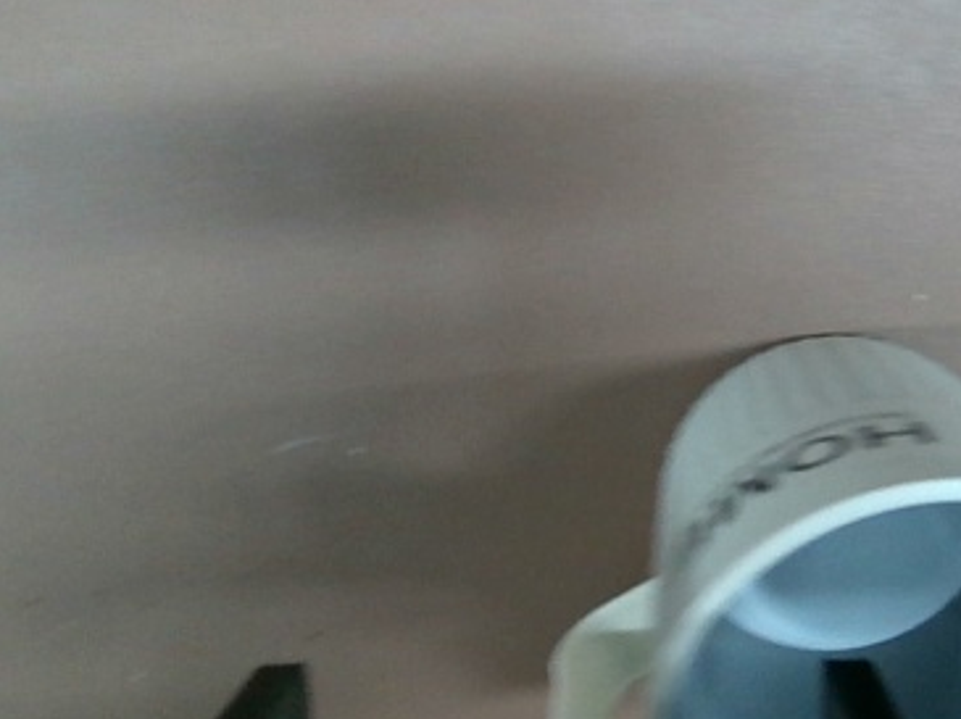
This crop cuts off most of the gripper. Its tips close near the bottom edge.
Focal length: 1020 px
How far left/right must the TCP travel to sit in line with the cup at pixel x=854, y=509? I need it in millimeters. Right: 38 millimeters
